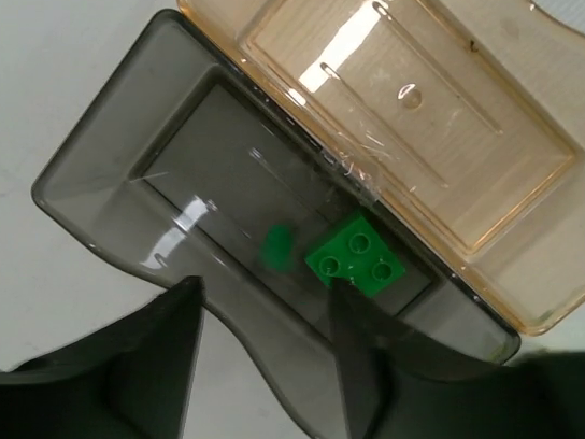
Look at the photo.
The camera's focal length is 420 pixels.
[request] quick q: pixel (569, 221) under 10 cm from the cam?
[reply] nope
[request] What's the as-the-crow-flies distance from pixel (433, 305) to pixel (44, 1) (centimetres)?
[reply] My estimate is 23.1 cm.
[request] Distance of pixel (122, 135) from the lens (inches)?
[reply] Around 6.3 in.
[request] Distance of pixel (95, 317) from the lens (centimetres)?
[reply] 22.0 cm, roughly.
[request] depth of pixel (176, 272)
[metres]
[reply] I'd say 0.167 m.
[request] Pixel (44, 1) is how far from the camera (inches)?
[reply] Its depth is about 7.5 in.
